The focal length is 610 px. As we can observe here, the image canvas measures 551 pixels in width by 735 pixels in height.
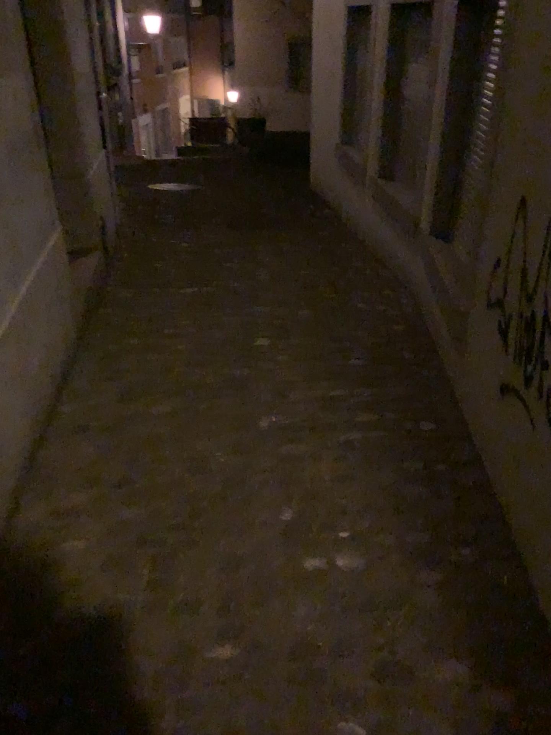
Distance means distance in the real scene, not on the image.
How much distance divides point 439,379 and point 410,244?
1.42 metres

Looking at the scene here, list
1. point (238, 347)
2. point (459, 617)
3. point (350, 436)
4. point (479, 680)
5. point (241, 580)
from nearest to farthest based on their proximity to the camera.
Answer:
1. point (479, 680)
2. point (459, 617)
3. point (241, 580)
4. point (350, 436)
5. point (238, 347)

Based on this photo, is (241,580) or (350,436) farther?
(350,436)

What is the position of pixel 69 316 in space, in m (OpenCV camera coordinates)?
(-1.04, -0.22, 3.09)

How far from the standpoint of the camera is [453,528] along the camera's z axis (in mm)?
1913

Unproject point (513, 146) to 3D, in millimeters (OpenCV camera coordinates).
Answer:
(796, -708, 2029)

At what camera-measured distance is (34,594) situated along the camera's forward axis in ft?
5.54

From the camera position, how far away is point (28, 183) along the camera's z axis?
8.16 feet

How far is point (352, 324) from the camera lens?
11.6ft

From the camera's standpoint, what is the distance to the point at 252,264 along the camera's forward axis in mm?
4715

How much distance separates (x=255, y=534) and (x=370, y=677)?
1.96 feet

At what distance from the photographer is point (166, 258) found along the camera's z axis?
4844mm

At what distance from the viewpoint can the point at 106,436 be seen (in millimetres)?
2445

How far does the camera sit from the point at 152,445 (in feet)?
7.86

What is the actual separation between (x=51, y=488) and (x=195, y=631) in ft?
2.73

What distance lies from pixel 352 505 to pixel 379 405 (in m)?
0.71

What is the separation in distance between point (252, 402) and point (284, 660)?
1330mm

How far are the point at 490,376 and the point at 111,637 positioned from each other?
146 centimetres

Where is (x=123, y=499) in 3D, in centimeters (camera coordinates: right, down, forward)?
(-52, 48, 209)

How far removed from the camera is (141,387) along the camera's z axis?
9.31ft

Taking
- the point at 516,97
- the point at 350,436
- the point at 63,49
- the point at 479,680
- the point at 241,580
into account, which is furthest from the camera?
the point at 63,49

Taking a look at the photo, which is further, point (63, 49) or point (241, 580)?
point (63, 49)

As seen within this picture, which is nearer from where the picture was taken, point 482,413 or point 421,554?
point 421,554
